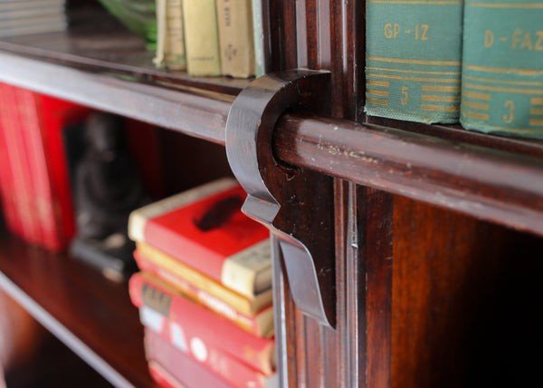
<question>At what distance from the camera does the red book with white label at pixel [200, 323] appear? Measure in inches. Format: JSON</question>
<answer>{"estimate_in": 30.3}</answer>
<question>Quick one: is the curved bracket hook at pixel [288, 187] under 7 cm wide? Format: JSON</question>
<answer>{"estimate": true}</answer>
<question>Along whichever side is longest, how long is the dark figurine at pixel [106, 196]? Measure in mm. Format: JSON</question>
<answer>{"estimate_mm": 200}</answer>
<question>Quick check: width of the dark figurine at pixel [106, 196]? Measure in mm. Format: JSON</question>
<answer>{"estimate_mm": 89}</answer>
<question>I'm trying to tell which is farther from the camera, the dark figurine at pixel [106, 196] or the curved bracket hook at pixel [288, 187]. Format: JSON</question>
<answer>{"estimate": "dark figurine"}</answer>
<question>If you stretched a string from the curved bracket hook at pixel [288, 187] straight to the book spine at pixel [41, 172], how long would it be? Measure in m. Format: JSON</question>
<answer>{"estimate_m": 0.628}</answer>
